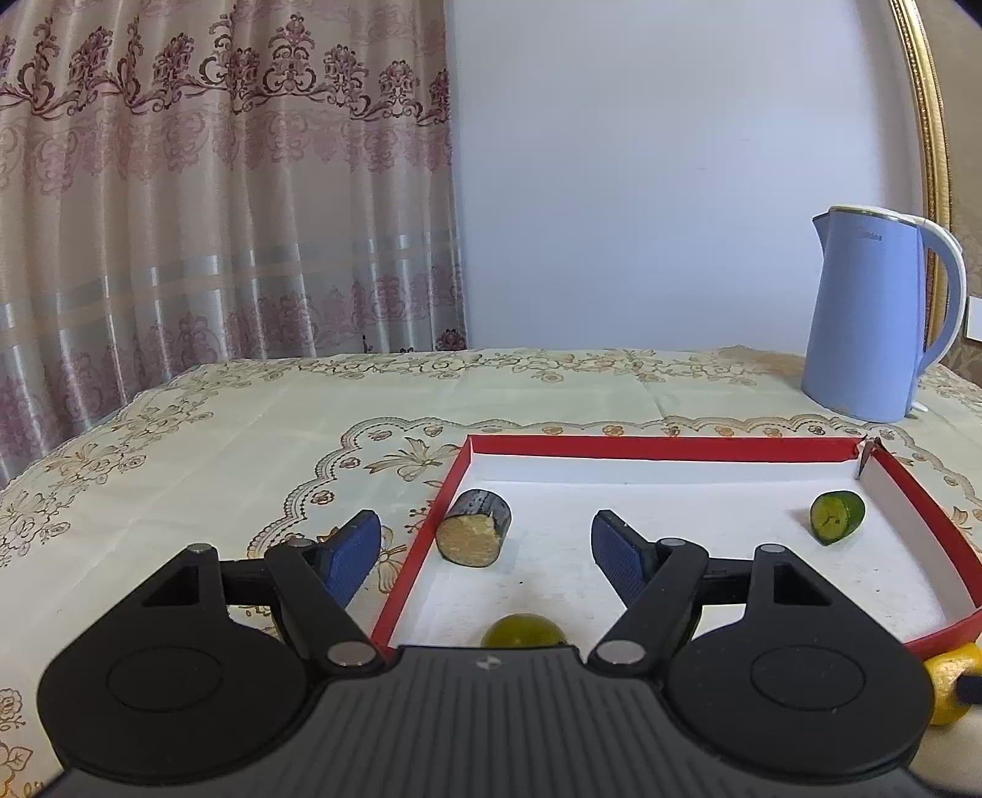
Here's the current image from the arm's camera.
Query: Can the hand, opened 20 mm, get around the dark cut cylinder? Return a boolean.
Result: false
Query: Given the dark cut cylinder and the red-rimmed white tray, return the one closer to the camera.
Result: dark cut cylinder
